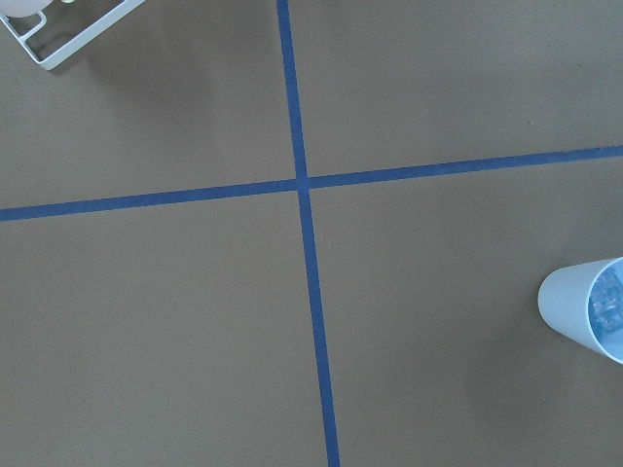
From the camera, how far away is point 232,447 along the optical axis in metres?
0.378

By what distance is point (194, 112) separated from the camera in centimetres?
38.7

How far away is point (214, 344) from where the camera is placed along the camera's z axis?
380mm

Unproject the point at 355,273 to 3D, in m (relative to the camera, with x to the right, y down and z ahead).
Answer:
(0.037, 0.032, 0.387)

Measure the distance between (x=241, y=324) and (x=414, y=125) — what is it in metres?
0.226

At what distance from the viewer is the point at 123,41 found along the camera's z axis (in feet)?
1.269

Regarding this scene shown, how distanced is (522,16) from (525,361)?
0.305 m

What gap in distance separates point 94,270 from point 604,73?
0.477 metres

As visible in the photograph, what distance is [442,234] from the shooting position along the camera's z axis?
15.41 inches

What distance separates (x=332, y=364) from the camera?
15.10 inches

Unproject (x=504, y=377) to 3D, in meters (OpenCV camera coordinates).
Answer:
(0.166, 0.122, 0.389)

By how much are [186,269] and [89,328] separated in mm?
93

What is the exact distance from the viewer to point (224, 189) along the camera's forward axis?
385 mm

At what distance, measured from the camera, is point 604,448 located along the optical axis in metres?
0.390

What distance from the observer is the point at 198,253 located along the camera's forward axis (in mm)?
382

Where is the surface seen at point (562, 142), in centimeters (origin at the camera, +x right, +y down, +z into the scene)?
(22.1, -8.3, 39.9)

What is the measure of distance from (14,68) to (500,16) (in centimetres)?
42.5

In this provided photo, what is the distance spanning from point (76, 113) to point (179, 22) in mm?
117
